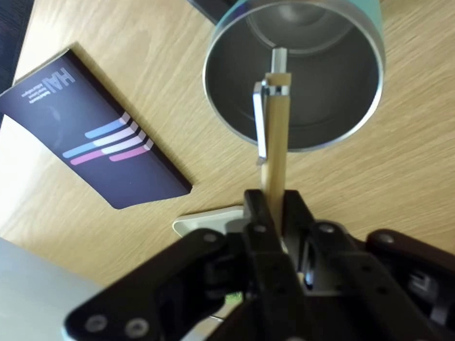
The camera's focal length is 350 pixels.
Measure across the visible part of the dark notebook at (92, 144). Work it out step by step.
Real size: about 21.0 cm
Edges: (30, 75), (144, 202)
Size in the image = sqrt((144 - 30)^2 + (202 - 75)^2) = 171 px
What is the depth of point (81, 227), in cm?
62.8
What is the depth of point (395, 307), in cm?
8.1
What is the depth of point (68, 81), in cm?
35.4
